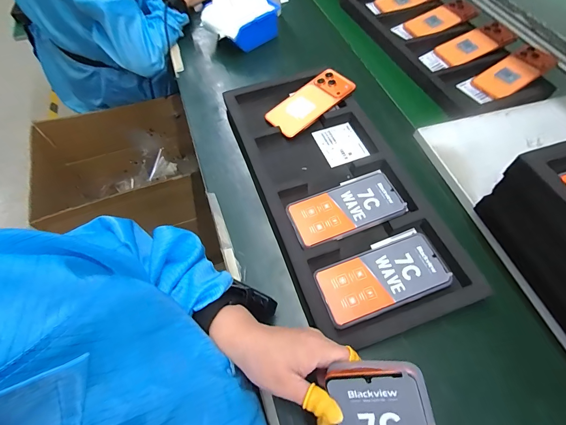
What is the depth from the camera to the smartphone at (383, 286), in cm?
40.0
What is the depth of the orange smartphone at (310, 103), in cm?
56.4
